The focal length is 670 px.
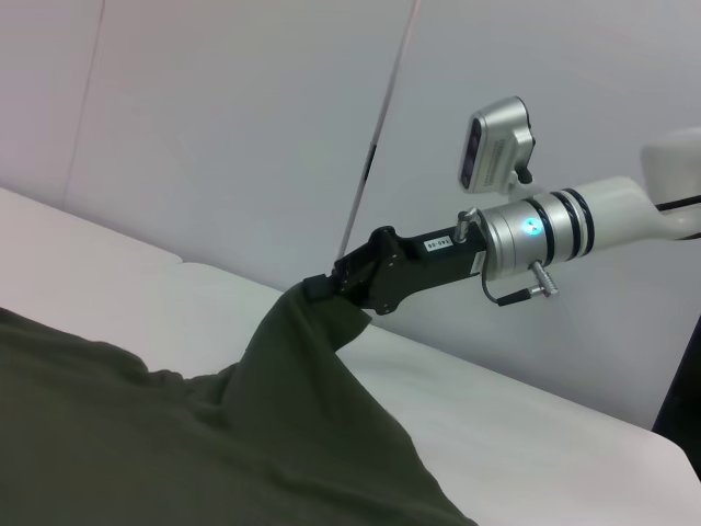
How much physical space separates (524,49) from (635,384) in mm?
389

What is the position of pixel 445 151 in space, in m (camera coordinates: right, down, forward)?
(0.116, -0.132, 0.759)

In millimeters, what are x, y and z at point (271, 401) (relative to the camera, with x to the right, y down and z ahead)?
(-51, 96, 476)

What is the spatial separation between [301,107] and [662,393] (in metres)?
0.53

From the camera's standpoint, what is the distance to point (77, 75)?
0.87 metres

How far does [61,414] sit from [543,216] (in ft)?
1.22

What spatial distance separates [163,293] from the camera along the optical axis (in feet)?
2.26

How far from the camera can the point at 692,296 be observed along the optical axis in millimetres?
734

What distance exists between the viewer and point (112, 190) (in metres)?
0.88

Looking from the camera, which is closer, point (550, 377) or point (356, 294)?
point (356, 294)

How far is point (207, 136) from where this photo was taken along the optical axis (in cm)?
83.4

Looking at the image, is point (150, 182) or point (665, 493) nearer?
point (665, 493)

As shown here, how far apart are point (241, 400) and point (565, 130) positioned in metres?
0.47

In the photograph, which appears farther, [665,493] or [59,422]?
[665,493]

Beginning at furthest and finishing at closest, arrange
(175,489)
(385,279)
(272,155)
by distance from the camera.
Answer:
(272,155) → (385,279) → (175,489)

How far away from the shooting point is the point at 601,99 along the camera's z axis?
0.71 meters

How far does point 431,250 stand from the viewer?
1.721 ft

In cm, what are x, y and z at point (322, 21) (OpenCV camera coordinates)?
(-2.3, -28.4, 77.4)

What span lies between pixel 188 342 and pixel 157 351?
0.04m

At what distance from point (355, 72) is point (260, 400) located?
1.451ft

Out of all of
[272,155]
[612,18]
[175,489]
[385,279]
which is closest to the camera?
[175,489]

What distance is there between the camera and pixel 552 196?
0.54 meters

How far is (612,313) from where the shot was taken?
0.74 meters
